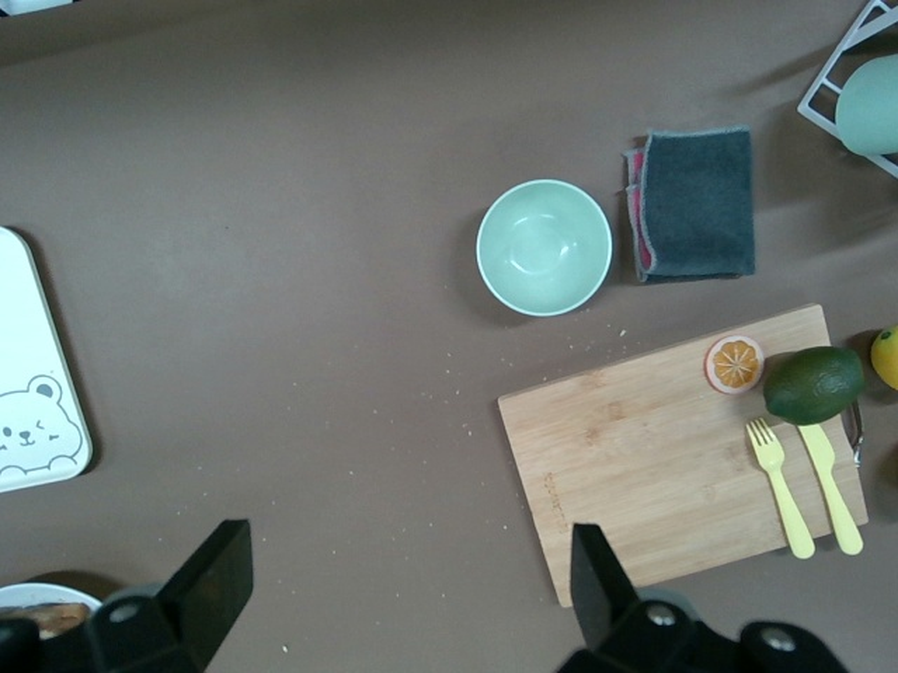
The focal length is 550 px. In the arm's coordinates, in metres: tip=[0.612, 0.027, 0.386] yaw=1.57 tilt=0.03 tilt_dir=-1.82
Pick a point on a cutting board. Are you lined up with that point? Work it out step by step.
Cutting board: pixel (627, 447)
Spot straight below the gripper: (450, 356)
Error right in the picture: about 0.178 m
Error up in the picture: about -0.094 m
Picture right, in the arm's axes = (cos(yaw), sin(yaw)) = (cos(1.57), sin(1.57)) = (0.001, 1.000)
Picture up, in the arm's axes = (-sin(yaw), cos(yaw)) = (-1.000, 0.001)
Move = error right * picture right + error up * picture up = 0.178 * (0.001, 1.000) + (-0.094) * (-1.000, 0.001) = (0.094, 0.178) m
Target = tip + move = (0.612, 0.027) + (0.094, 0.178) = (0.706, 0.205) m
Length of the move = sqrt(0.094^2 + 0.178^2) = 0.201 m
Lined up (within 0.02 m)? 0.201 >= 0.02, so no
